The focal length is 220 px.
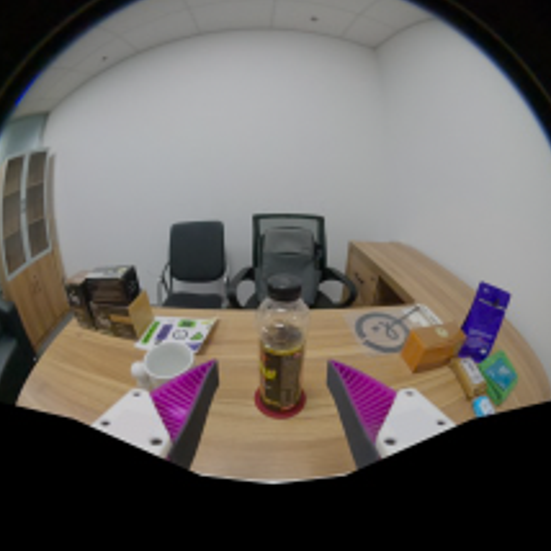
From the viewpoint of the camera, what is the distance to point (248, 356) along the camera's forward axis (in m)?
0.45

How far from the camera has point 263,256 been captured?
116.3 cm

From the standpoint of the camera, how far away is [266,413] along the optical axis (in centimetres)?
32.2

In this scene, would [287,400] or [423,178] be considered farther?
[423,178]

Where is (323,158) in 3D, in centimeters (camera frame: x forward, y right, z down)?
(144.3, 34.4, -84.6)

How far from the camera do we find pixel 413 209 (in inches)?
50.71

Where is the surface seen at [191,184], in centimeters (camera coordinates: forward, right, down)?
(144.8, -60.1, -66.1)

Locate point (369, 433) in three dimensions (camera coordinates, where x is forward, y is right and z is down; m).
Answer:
(0.066, 0.037, 0.062)

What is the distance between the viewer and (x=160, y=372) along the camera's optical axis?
0.33 metres

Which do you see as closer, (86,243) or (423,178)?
(423,178)

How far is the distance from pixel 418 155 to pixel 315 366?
1.48 meters

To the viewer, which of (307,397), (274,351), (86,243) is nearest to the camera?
(274,351)

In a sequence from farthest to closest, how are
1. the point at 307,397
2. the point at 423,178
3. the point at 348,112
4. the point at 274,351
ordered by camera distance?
the point at 348,112
the point at 423,178
the point at 307,397
the point at 274,351

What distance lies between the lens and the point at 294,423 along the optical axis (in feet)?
1.00

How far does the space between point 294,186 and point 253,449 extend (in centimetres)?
154.9

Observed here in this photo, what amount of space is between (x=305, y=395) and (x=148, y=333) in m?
0.41

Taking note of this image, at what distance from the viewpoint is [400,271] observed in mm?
913

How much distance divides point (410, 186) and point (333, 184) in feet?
1.90

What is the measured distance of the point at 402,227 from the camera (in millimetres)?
1435

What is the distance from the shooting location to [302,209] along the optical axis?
1.58 metres

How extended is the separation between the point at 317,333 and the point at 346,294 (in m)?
0.96

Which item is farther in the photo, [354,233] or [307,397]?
[354,233]

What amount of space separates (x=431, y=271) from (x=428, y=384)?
77.8cm
